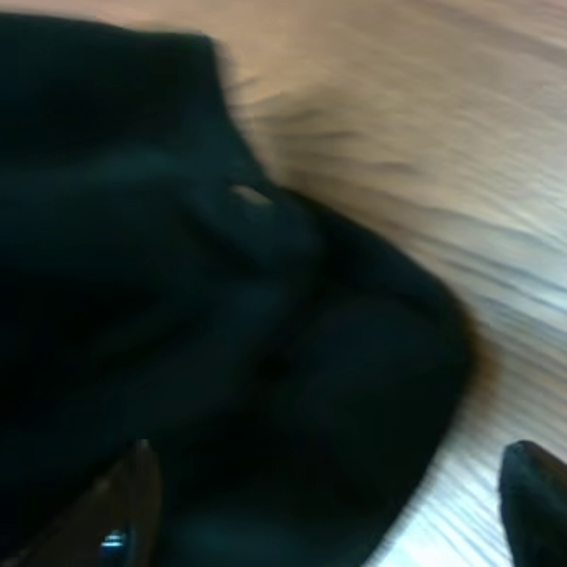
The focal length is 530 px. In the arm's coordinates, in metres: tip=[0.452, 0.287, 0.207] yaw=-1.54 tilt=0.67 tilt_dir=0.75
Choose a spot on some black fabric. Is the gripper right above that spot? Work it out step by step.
Black fabric: at (236, 330)
Going straight down, the gripper lands at: (512, 359)
Error right in the image ≈ -0.146 m
Error up in the image ≈ 0.013 m
Image right, in the arm's axes = (cos(yaw), sin(yaw)) = (cos(-1.54), sin(-1.54)) = (0.031, -1.000)
Image up, in the arm's axes = (-sin(yaw), cos(yaw)) = (1.000, 0.031)
Move = error right * image right + error up * image up = -0.146 * (0.031, -1.000) + 0.013 * (1.000, 0.031) = (0.008, 0.146) m
Target = tip + move = (0.452, 0.287) + (0.008, 0.146) = (0.460, 0.433) m
Distance to move = sqrt(0.008^2 + 0.146^2) = 0.146 m
Lined up (within 0.02 m)? 0.146 >= 0.02, so no
